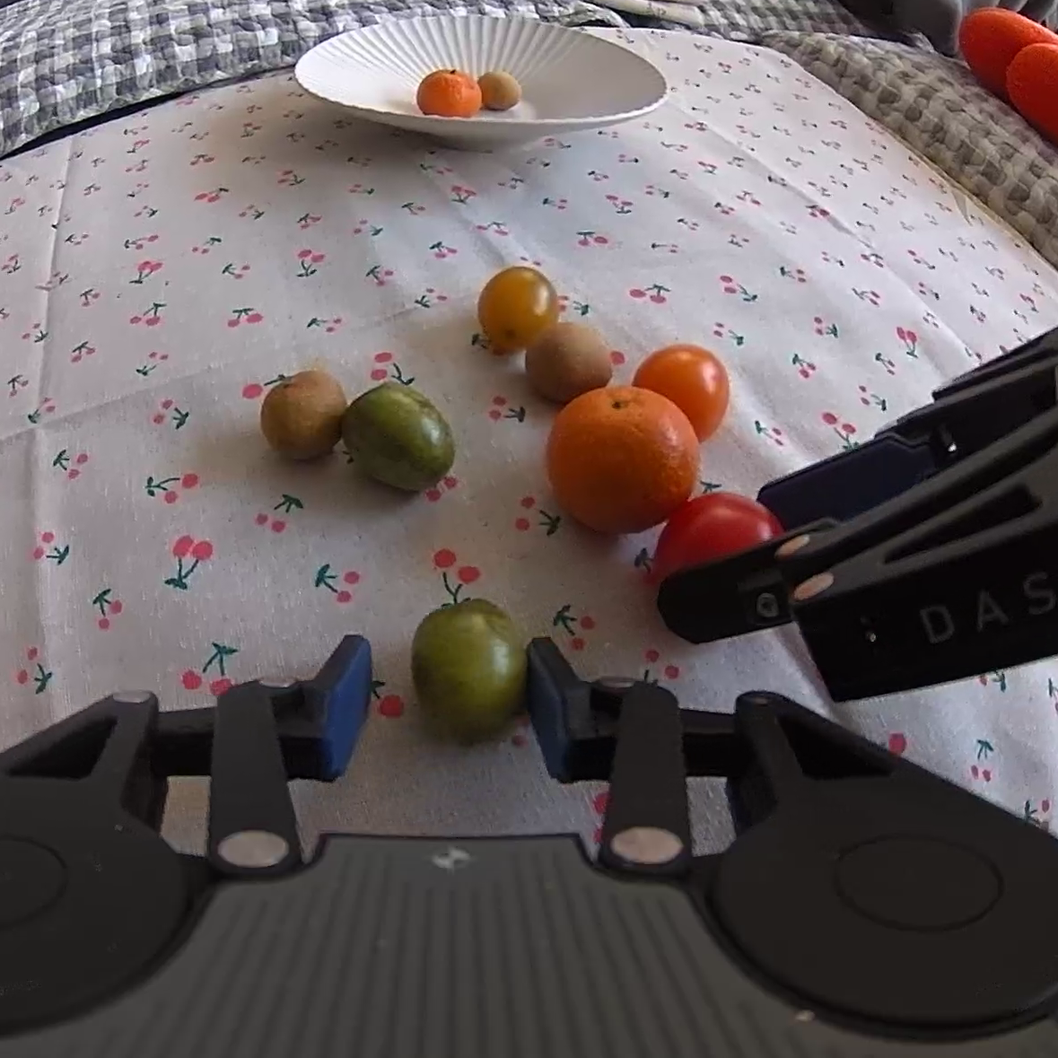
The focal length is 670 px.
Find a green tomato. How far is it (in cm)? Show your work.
Pixel: (469, 668)
Edge pixels: (468, 600), (468, 744)
Size in pixels = 744 - 600 = 144 px
Real size ~ 3.2 cm
Depth = focal length * real size / size in pixels = 670 * 3.2 / 144 = 14.9 cm
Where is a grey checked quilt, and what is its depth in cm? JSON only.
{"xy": [54, 72], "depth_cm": 35.7}
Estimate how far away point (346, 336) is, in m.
0.238
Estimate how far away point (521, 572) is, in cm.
18.4
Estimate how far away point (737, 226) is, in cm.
29.1
